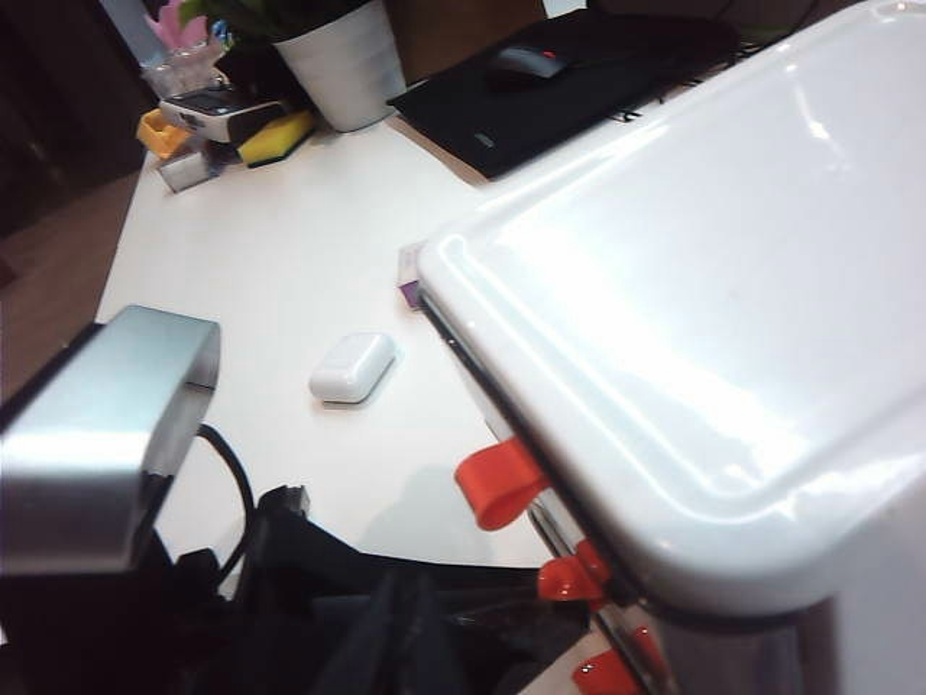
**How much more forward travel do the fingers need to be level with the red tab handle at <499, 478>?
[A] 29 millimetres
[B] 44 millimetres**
[B] 44 millimetres

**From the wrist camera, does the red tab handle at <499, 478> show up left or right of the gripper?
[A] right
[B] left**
[A] right

